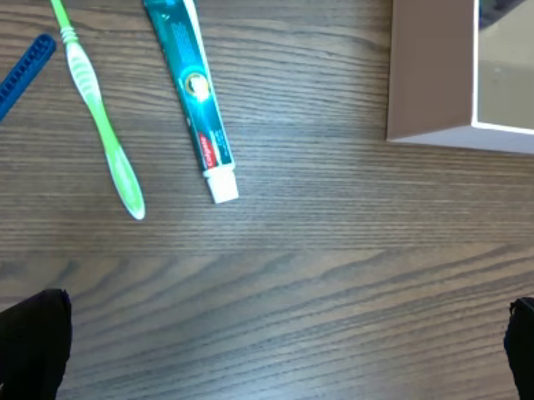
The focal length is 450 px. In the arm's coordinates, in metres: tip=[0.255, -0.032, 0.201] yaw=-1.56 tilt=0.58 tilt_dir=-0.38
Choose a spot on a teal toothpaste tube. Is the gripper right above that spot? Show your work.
Teal toothpaste tube: pixel (170, 4)
Where the gripper would land: (215, 227)
Offset right in the picture ≈ -0.032 m
Offset up in the picture ≈ 0.147 m
Picture right, in the arm's axes = (cos(yaw), sin(yaw)) = (cos(-1.56), sin(-1.56)) = (0.011, -1.000)
Picture up, in the arm's axes = (-sin(yaw), cos(yaw)) = (1.000, 0.011)
Move = offset right × picture right + offset up × picture up = -0.032 × (0.011, -1.000) + 0.147 × (1.000, 0.011) = (0.147, 0.034) m
Target = tip + move = (0.255, -0.032) + (0.147, 0.034) = (0.402, 0.002) m
Distance to move = √(0.147² + 0.034²) = 0.151 m
Lined up (within 0.02 m)? 0.151 ≥ 0.02, so no
